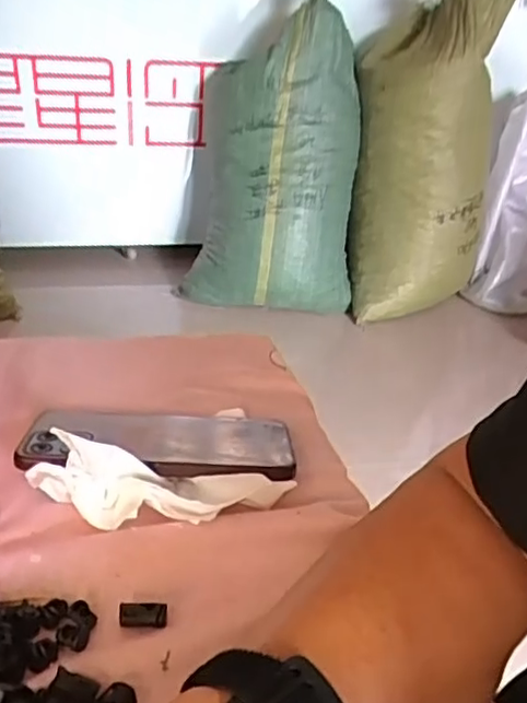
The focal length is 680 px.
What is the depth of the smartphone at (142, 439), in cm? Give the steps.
Edges: (22, 439), (294, 451)
Real size across the view ≈ 16.6 cm
Apparent size = √((294 − 22)² + (451 − 439)²) = 272 px
Distance from the camera = focal length × real size ÷ apparent size = 680 × 16.6 ÷ 272 = 41.5 cm
